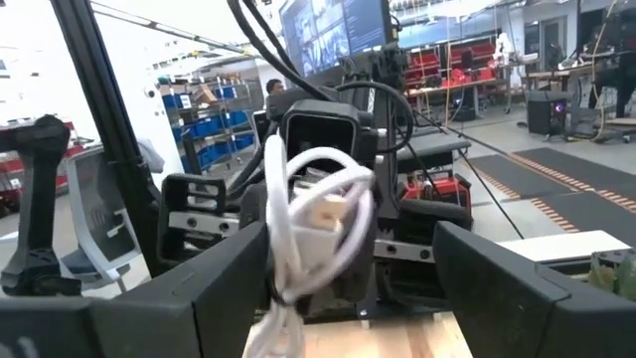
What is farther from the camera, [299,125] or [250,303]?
[299,125]

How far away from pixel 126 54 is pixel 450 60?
169.91 inches

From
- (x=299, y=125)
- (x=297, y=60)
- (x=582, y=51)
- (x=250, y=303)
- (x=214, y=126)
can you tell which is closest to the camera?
(x=250, y=303)

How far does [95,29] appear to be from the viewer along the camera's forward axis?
43.3 centimetres

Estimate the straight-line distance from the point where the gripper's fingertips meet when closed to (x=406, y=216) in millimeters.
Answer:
95

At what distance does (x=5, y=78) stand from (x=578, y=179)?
5.874 m

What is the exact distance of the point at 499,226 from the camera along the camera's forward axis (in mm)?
2375

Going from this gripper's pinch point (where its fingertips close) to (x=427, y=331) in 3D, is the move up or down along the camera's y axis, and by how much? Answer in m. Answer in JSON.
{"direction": "down", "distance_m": 0.198}

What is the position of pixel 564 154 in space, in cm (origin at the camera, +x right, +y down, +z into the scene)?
(270.4, -28.5, 354.8)

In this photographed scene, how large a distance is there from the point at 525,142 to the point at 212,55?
484.4 cm

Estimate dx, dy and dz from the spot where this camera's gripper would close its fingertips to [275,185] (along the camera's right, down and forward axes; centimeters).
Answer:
(-2.6, -1.7, 0.1)

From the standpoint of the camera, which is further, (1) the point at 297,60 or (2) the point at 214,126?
(2) the point at 214,126

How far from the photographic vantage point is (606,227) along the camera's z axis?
210.4cm

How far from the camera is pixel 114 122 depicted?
45.1cm

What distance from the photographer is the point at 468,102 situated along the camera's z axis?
5.029 m

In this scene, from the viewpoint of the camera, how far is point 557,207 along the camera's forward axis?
2.485 metres

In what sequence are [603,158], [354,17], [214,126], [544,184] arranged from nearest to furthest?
[354,17], [544,184], [603,158], [214,126]

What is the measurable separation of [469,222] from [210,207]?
15.8 cm

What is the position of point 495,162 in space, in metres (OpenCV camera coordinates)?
(2.030, -0.206, 3.754)

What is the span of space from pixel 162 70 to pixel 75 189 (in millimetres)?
3318

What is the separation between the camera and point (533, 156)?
368.2 centimetres

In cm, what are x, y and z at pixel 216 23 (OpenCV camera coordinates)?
(-161.6, -238.5, 486.1)

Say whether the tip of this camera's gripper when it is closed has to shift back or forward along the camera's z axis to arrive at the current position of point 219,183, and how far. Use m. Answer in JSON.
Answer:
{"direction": "forward", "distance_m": 0.092}

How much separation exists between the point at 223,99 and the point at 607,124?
17.566 ft

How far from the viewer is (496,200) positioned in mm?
2768

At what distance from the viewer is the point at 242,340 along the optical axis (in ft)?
0.271

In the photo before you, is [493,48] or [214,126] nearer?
[493,48]
